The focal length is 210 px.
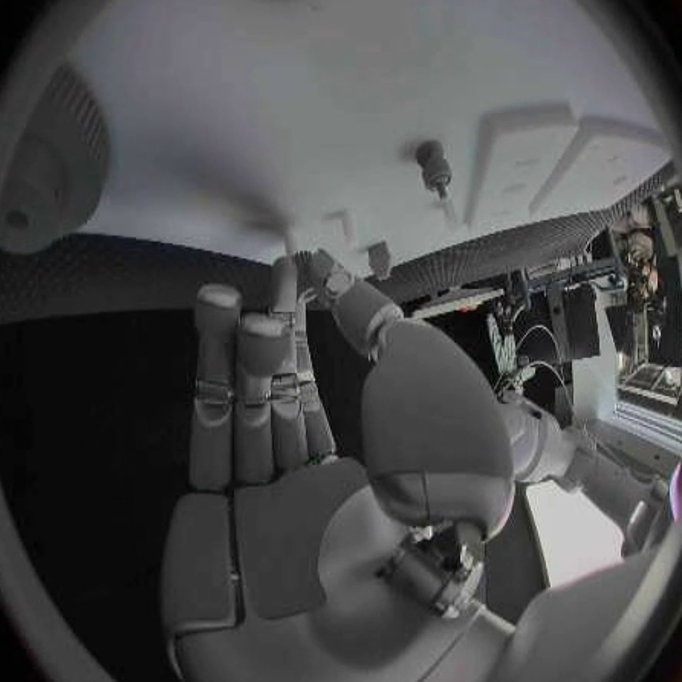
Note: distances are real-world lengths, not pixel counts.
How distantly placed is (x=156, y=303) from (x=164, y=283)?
4.5cm

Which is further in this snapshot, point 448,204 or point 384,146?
point 448,204

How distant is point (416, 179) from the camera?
0.319ft

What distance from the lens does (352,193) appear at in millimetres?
102

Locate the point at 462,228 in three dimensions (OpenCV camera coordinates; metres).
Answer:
(0.117, -0.087, 0.168)

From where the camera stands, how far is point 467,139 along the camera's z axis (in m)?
0.069

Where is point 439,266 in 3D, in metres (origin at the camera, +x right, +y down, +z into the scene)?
(0.164, -0.099, 0.312)

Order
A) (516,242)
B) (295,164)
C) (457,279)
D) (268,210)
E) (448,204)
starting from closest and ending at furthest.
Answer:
(295,164)
(268,210)
(448,204)
(516,242)
(457,279)

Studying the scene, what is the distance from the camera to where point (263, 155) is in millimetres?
65

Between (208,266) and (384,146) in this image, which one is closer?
(384,146)

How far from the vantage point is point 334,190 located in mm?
97

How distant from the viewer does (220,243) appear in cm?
11.0

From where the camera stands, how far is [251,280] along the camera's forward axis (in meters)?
0.188

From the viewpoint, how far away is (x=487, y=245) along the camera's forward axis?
0.784 feet

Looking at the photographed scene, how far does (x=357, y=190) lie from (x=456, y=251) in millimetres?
213

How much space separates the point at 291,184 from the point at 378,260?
4.12 inches

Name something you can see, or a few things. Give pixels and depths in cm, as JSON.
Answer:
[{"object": "peg", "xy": [431, 159], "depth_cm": 7.3}]
